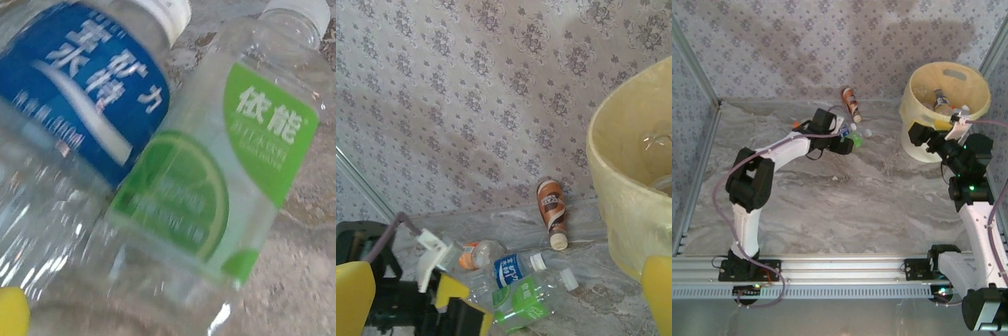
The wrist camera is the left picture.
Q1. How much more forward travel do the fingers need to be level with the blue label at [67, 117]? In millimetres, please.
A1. 41 mm

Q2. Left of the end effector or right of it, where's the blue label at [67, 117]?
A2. left

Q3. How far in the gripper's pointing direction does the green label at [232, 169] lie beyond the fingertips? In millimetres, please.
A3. 42 mm

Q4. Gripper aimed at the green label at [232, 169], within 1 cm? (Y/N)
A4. N

